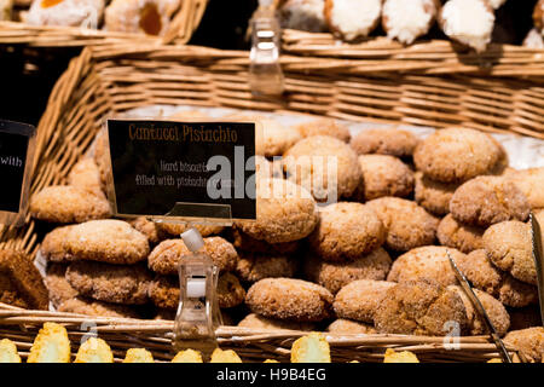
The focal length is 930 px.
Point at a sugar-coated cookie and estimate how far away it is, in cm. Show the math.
Location: (421, 310)
Opposite edges: (376, 310), (466, 311)
Size in the image = √((466 − 376)² + (311 − 310)²) = 90 px
True size ≈ 5.2 cm
Distance = focal length × true size ÷ size in the image = 930 × 5.2 ÷ 90 = 53.7 cm
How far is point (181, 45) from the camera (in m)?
0.79
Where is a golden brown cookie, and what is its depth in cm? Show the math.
Location: (172, 292)
Opposite edges: (149, 292), (244, 292)
Size in the image = 244 − 149 = 95 px
True size ≈ 6.1 cm
Distance = focal length × true size ÷ size in the image = 930 × 6.1 ÷ 95 = 59.7 cm
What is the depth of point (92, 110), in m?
0.80
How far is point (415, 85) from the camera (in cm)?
75.3
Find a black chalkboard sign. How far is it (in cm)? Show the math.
Location: (183, 168)
Opposite edges: (111, 163), (254, 174)
Size in the image = √((254 − 111)² + (174 − 163)²) = 143 px
True size ≈ 8.5 cm
Distance = focal length × true size ÷ size in the image = 930 × 8.5 ÷ 143 = 55.3 cm
